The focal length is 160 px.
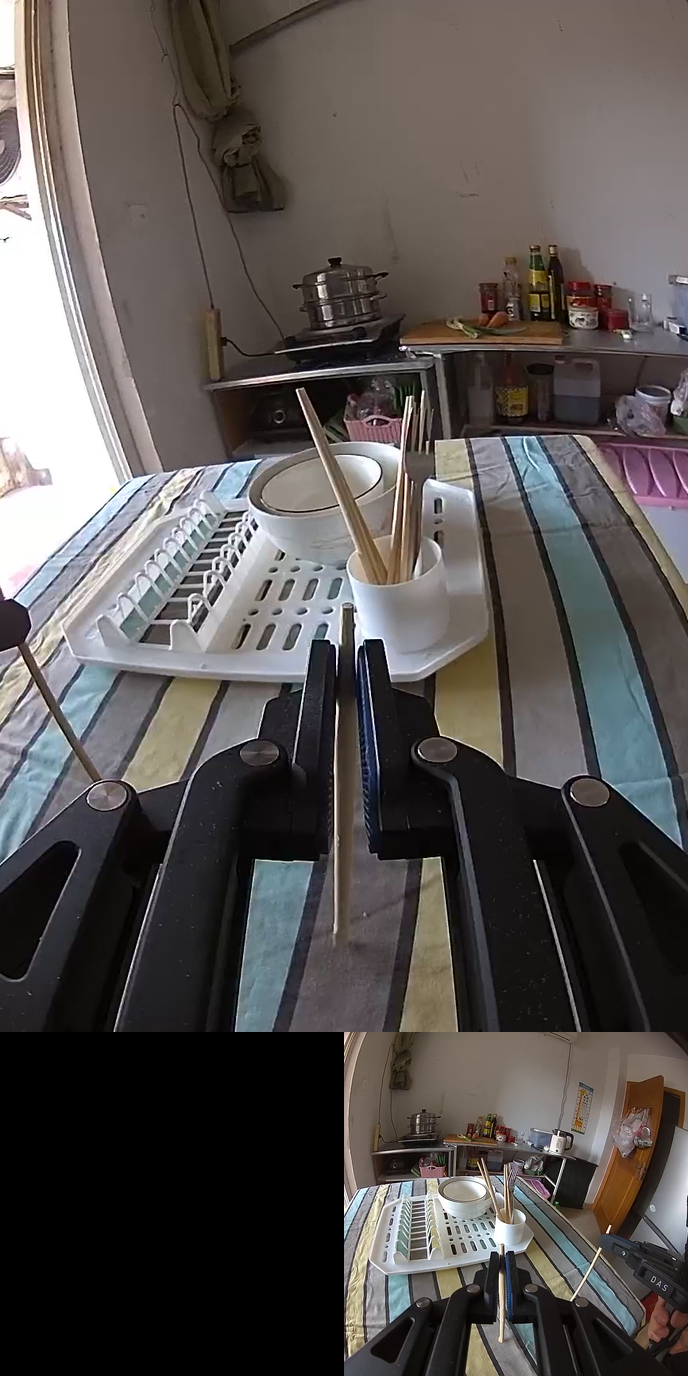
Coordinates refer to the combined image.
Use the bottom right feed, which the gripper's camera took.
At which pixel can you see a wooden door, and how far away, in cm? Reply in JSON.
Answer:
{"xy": [628, 1169], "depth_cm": 143.5}

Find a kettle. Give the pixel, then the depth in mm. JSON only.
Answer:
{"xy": [561, 1140], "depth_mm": 1368}

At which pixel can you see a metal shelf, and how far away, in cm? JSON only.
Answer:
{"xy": [503, 1148], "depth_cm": 126.5}

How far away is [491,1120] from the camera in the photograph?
1.49 m

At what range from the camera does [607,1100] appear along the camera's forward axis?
157.4 centimetres

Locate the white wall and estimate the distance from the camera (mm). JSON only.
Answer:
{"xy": [503, 1079], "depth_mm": 1319}

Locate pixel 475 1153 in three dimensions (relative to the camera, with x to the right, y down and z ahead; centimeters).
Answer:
(-39.8, -51.5, 154.3)

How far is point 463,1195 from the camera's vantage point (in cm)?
44.0

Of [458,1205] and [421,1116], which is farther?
[421,1116]

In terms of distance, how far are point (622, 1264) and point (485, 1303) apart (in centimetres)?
148.9

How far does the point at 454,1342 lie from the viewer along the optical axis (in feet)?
0.13

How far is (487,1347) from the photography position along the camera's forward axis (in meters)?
0.17

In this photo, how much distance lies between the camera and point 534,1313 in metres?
0.06

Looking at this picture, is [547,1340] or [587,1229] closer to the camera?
[547,1340]

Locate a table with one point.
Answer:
(358, 1285)

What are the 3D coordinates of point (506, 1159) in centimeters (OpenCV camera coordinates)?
(-10.5, -49.6, 177.7)

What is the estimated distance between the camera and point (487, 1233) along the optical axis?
15.54 inches

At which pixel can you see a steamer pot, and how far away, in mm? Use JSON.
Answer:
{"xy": [423, 1122], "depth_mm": 1074}

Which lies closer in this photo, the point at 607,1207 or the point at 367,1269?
the point at 367,1269

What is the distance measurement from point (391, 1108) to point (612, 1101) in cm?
252.9

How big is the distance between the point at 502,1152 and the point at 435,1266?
4.898 ft

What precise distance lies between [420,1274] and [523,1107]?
1758mm

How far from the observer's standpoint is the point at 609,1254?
147.0 cm
